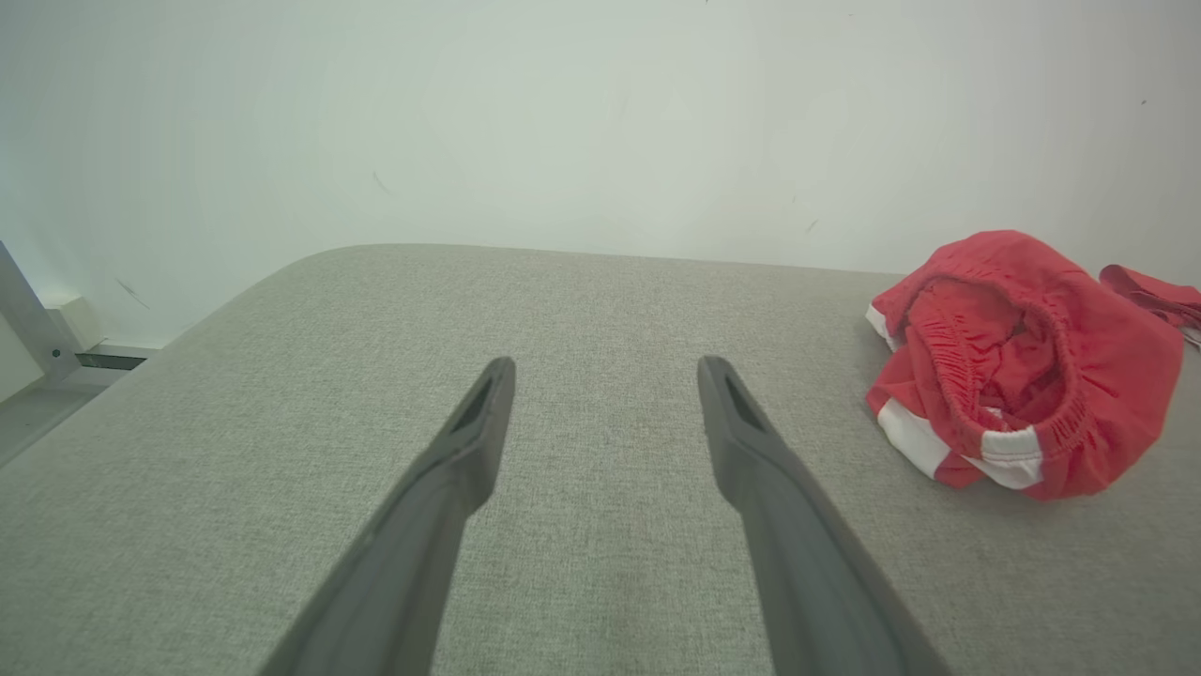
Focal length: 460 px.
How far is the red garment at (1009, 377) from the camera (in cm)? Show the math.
Physical size ≈ 12.4 cm
Opposite edges: (942, 481), (1080, 269)
Size in the image = √((1080 − 942)² + (481 − 269)²) = 253 px
Depth = focal length × physical size / size in the image = 460 × 12.4 / 253 = 22.5 cm
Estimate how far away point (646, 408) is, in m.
0.258
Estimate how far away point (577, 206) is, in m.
0.611
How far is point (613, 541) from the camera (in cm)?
19.8
